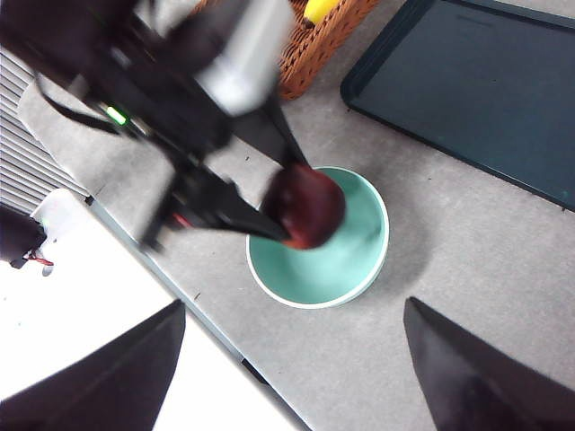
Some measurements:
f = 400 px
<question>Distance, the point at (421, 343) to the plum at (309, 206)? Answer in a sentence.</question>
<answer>Measured in 3D, the distance from the point at (421, 343) to the plum at (309, 206) is 6.3 inches.</answer>
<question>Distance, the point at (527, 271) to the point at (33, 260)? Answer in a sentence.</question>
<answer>Measured in 3D, the distance from the point at (527, 271) to the point at (33, 260) is 21.2 inches.</answer>
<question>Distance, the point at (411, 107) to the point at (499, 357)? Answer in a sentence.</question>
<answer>Measured in 3D, the distance from the point at (411, 107) to the point at (499, 357) is 13.5 inches.</answer>
